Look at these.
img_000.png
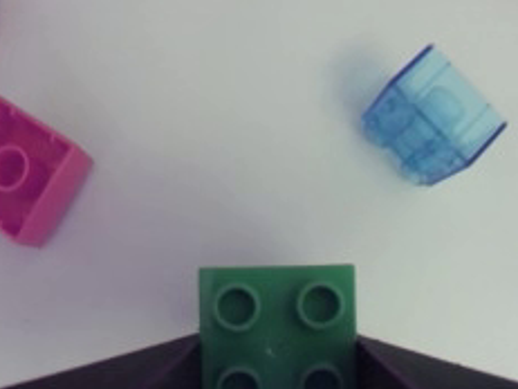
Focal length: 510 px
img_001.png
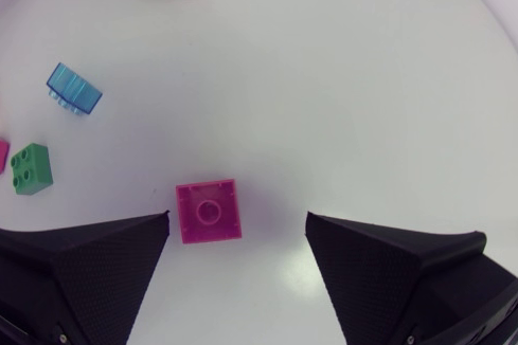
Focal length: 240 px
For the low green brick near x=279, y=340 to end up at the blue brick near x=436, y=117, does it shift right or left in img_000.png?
right
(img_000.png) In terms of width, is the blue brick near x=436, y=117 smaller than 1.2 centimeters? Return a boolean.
false
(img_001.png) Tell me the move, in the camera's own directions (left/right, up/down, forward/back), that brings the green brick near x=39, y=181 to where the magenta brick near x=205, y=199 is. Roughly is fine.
13 centimeters to the right, then 1 centimeter down, then 0 centimeters back
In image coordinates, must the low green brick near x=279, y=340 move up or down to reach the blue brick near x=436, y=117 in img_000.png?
up
